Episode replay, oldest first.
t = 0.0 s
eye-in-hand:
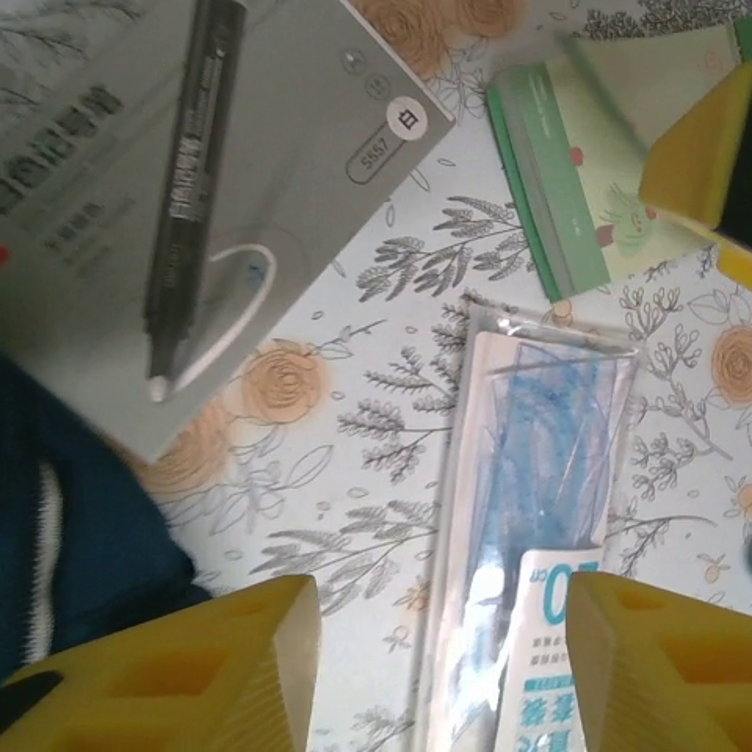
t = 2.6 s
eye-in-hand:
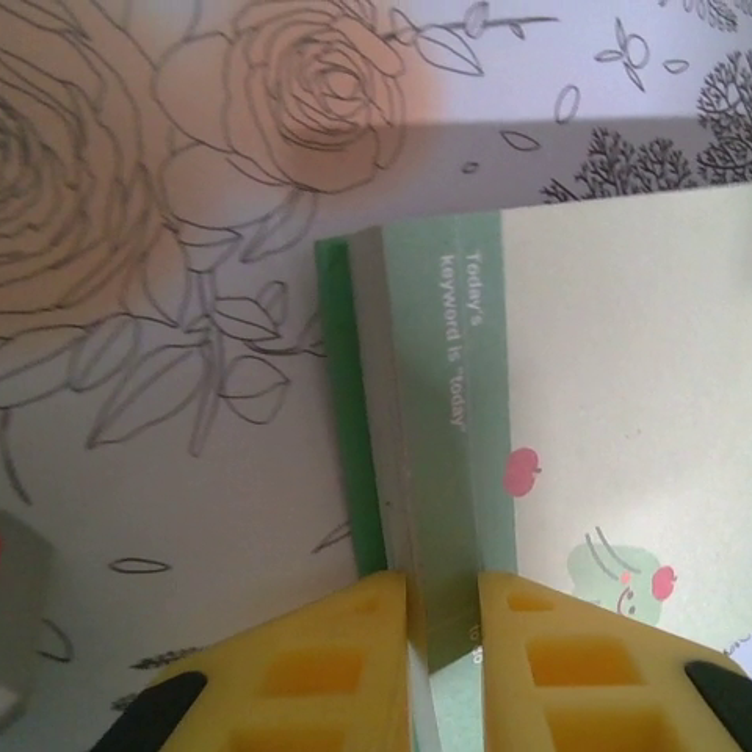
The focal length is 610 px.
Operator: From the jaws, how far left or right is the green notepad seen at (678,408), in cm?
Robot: right 4.2 cm
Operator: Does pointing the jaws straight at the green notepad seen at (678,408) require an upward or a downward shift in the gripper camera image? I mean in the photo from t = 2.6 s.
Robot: up
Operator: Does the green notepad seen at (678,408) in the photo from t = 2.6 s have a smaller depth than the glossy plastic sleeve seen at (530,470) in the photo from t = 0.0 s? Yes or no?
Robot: yes
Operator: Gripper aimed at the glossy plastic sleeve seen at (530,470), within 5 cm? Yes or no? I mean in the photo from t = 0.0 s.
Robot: no
